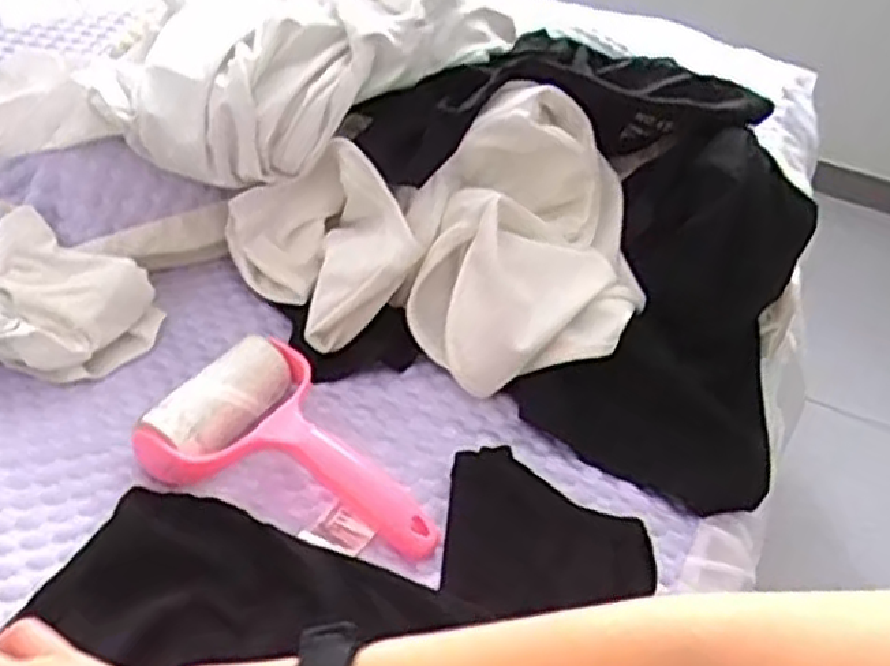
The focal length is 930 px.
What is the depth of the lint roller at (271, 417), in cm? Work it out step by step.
Edge pixels: (131, 439), (440, 534)
True size ≈ 20.5 cm
Apparent size = √((440 − 131)² + (534 − 439)²) = 323 px
Depth = focal length × true size ÷ apparent size = 930 × 20.5 ÷ 323 = 59.0 cm
